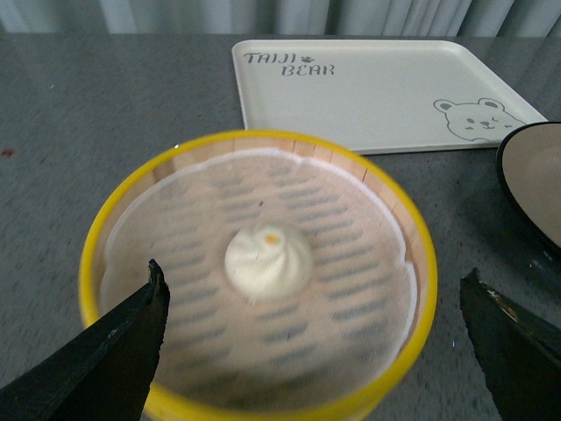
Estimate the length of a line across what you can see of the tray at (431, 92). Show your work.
Physical size ≈ 38.9 cm
Edges: (240, 97), (521, 97)
Size in the image = 521 − 240 = 281 px
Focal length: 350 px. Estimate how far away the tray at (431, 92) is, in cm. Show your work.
Depth = focal length × physical size / size in the image = 350 × 38.9 / 281 = 48.5 cm
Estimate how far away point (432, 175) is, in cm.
37.4
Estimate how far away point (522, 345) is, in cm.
7.7
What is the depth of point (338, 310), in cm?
23.1
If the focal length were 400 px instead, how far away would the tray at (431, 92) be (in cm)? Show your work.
Depth = focal length × physical size / size in the image = 400 × 38.9 / 281 = 55.4 cm
